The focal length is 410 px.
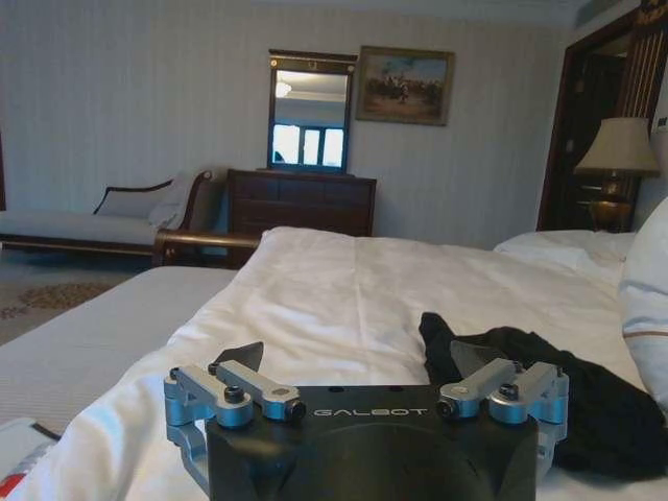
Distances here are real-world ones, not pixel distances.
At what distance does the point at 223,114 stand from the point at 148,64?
755 millimetres

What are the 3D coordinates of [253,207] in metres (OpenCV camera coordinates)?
(-0.641, -0.372, 3.248)

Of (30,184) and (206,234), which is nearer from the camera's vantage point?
(206,234)

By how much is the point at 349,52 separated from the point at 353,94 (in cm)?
34.6

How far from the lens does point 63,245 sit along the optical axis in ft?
10.113

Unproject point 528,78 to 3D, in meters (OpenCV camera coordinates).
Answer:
(1.685, -1.521, 3.536)

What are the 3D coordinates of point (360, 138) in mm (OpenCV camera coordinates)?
(231, -1023, 3624)

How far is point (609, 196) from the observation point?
2432 mm

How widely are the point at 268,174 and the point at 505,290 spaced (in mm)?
2503

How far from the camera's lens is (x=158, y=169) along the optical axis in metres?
3.679

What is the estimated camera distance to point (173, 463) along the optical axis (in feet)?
1.147

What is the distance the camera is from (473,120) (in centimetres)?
359.7

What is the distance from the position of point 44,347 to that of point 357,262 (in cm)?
77.2

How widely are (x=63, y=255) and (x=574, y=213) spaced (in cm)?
446.2

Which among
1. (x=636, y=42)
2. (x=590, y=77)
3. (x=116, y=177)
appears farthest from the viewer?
(x=116, y=177)

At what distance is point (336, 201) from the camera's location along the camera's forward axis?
127.42 inches

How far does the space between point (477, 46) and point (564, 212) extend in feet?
5.258

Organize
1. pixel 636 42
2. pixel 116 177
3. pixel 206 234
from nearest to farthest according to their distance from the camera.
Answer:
pixel 206 234
pixel 636 42
pixel 116 177

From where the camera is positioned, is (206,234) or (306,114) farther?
(306,114)

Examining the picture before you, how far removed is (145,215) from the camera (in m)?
3.604

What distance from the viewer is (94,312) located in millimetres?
1149

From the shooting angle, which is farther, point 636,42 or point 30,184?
point 30,184

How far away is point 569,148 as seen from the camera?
3457 mm
